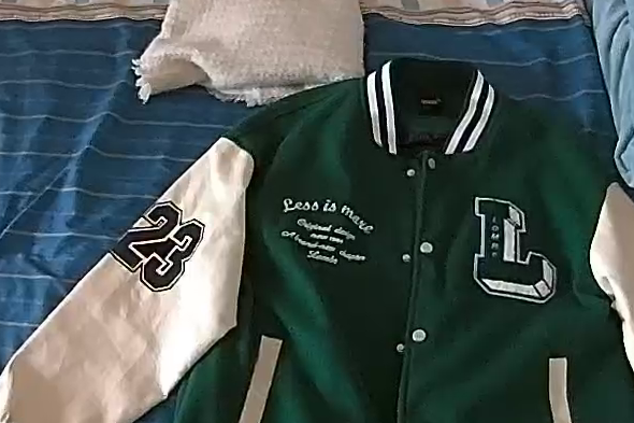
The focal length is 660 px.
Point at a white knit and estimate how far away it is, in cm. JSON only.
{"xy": [248, 27], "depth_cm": 94.0}
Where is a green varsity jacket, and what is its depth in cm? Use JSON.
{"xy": [392, 299], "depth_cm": 79.1}
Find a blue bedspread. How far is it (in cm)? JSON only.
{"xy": [16, 149], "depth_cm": 90.2}
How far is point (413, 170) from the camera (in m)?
0.885
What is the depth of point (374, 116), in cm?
89.2
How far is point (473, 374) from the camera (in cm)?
72.7
